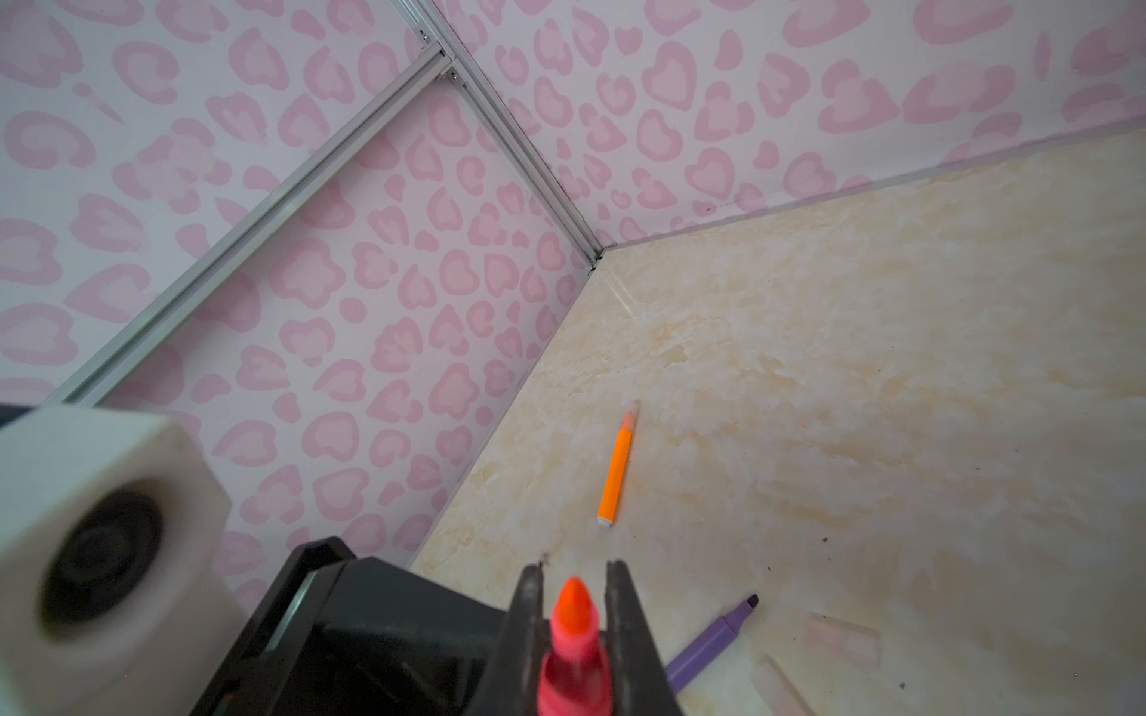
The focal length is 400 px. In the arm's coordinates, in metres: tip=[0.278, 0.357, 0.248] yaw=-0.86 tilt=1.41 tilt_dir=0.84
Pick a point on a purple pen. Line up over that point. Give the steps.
Purple pen: at (714, 639)
Where the gripper would land: (565, 588)
Error right in the image ≈ -0.050 m, ignoring height (the point only appears right of the landing spot because of the viewpoint)
Error up in the image ≈ 0.059 m, ignoring height (the point only appears below the landing spot because of the viewpoint)
Image right, in the arm's axes = (cos(yaw), sin(yaw)) = (cos(-0.86), sin(-0.86)) = (0.652, -0.758)
Image up, in the arm's axes = (-sin(yaw), cos(yaw)) = (0.758, 0.652)
Move = error right × image right + error up × image up = -0.050 × (0.652, -0.758) + 0.059 × (0.758, 0.652) = (0.012, 0.076) m
New position = tip + move = (0.278, 0.357) + (0.012, 0.076) = (0.290, 0.433) m
Length of the move = √(0.012² + 0.076²) = 0.077 m
Already lined up (within 0.02 m)? 0.077 ≥ 0.02, so no
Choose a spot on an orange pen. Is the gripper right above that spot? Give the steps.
Orange pen: at (606, 513)
Where the gripper would land: (565, 588)
Error right in the image ≈ -0.124 m, ignoring height (the point only appears right of the landing spot because of the viewpoint)
Error up in the image ≈ 0.174 m
Image right, in the arm's axes = (cos(yaw), sin(yaw)) = (cos(-0.86), sin(-0.86)) = (0.652, -0.758)
Image up, in the arm's axes = (-sin(yaw), cos(yaw)) = (0.758, 0.652)
Move = error right × image right + error up × image up = -0.124 × (0.652, -0.758) + 0.174 × (0.758, 0.652) = (0.051, 0.207) m
New position = tip + move = (0.278, 0.357) + (0.051, 0.207) = (0.329, 0.564) m
Length of the move = √(0.051² + 0.207²) = 0.213 m
Lined up (within 0.02 m)? 0.213 ≥ 0.02, so no
